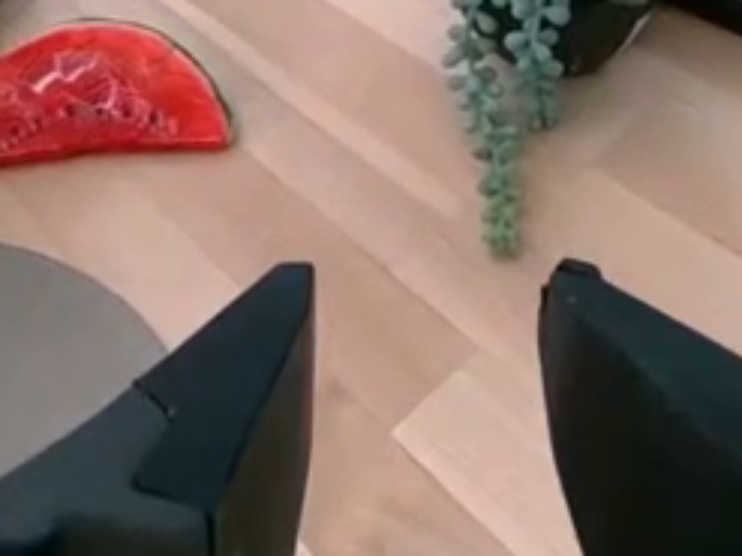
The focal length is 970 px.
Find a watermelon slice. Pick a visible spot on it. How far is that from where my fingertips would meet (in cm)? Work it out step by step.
Where the fingertips would meet: pixel (437, 322), depth: about 10.9 cm
Watermelon slice: pixel (100, 88), depth: about 48.3 cm
Forward = object depth - fingertip depth = 48.3 - 10.9 = 37.4 cm
Right of the fingertips: about -13.2 cm
Down from the fingertips: about -5.3 cm
Total distance = sqrt(forward^2 + right^2 + down^2) = sqrt(37.4^2 + (-13.2)^2 + (-5.3)^2) = 40.0 cm
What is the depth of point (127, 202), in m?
0.465
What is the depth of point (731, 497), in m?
0.066
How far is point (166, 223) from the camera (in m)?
0.450
